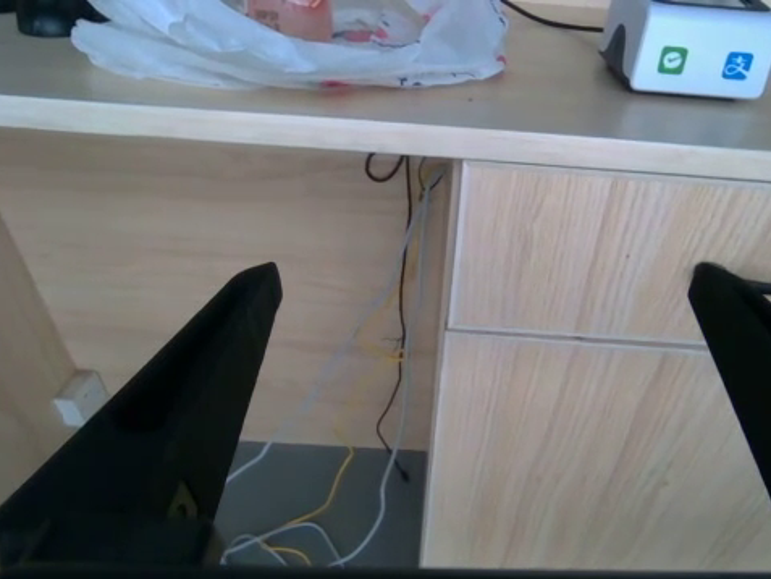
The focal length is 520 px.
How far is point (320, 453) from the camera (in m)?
1.251
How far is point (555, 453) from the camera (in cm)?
47.7
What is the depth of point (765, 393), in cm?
10.0
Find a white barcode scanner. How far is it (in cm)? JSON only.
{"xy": [686, 47], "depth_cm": 36.2}
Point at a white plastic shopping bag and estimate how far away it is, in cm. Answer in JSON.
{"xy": [186, 41], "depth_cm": 29.7}
